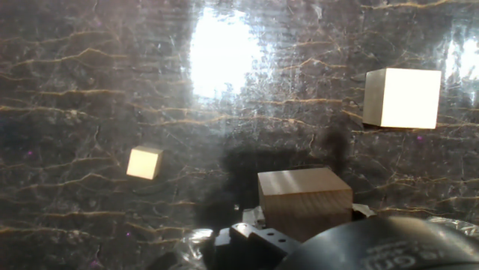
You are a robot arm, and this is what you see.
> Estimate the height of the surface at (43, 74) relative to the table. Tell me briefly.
Its height is 0.0 centimetres.
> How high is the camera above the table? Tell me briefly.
It's 40.8 centimetres up.
